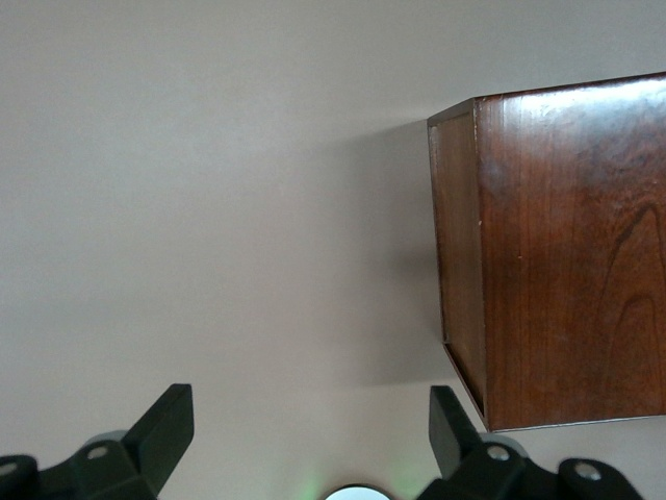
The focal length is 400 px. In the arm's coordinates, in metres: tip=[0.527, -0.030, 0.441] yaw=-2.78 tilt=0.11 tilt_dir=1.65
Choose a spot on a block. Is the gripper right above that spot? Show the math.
Block: at (548, 176)
Going straight down, the gripper lands at: (338, 237)
Gap right in the image ≈ 0.201 m
Gap up in the image ≈ 0.088 m
Image right, in the arm's axes = (cos(yaw), sin(yaw)) = (cos(-2.78), sin(-2.78)) = (-0.935, -0.354)
Image up, in the arm's axes = (-sin(yaw), cos(yaw)) = (0.354, -0.935)
Move = gap right * image right + gap up * image up = 0.201 * (-0.935, -0.354) + 0.088 * (0.354, -0.935) = (-0.157, -0.153) m
Goal = tip + move = (0.527, -0.030) + (-0.157, -0.153) = (0.370, -0.183) m
Distance to move = sqrt((-0.157)^2 + (-0.153)^2) = 0.219 m
Lined up (within 0.02 m)? 0.219 >= 0.02, so no
